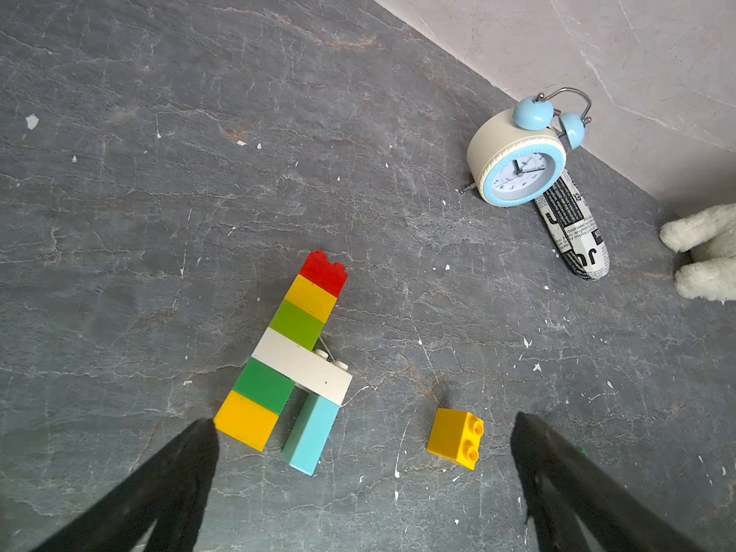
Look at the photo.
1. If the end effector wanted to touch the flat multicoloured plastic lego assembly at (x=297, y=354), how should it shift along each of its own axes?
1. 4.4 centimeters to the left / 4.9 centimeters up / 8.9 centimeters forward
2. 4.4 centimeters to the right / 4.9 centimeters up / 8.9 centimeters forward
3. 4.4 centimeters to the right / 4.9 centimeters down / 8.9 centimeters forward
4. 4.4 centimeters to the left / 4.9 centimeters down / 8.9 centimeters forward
4. 4.4 centimeters to the left / 4.9 centimeters down / 8.9 centimeters forward
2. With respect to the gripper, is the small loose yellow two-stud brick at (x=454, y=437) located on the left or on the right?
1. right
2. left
1. right
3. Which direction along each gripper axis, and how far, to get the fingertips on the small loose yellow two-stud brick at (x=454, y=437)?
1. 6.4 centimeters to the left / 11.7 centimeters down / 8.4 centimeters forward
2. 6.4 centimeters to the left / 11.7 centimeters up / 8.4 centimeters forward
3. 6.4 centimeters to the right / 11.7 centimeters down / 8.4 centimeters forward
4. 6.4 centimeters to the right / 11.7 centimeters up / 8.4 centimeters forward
3. 6.4 centimeters to the right / 11.7 centimeters down / 8.4 centimeters forward
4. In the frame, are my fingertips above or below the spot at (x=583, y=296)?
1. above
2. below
2. below
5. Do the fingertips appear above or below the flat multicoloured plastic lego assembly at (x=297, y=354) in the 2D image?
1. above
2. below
2. below
